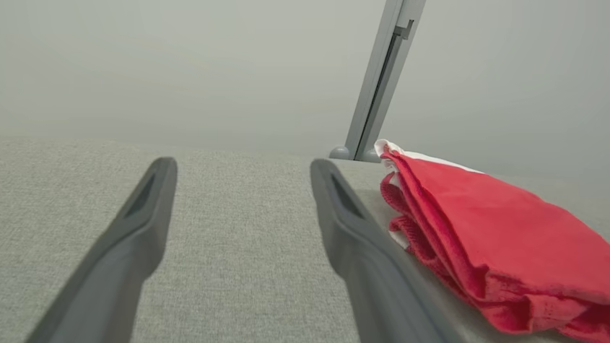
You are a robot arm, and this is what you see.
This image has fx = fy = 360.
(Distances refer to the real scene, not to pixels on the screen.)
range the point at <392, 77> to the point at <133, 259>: 0.681 meters
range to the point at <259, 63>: 0.626 meters
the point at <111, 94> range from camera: 0.613 meters
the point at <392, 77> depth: 0.691 meters
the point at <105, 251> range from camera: 0.068 meters
